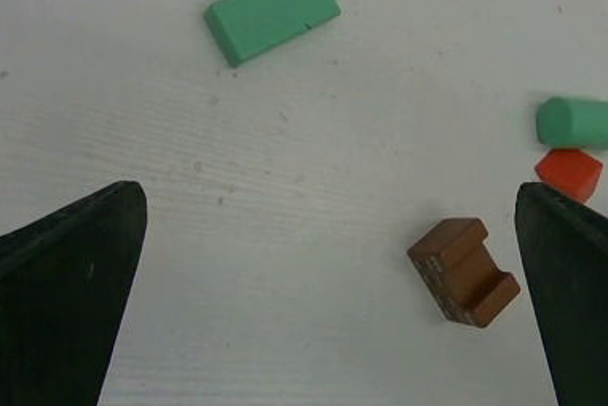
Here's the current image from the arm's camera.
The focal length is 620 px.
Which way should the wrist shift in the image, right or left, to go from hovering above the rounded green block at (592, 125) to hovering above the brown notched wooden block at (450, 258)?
left
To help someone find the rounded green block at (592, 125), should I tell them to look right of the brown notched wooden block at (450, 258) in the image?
yes
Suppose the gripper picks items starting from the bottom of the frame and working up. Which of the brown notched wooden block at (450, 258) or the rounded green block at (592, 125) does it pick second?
the rounded green block
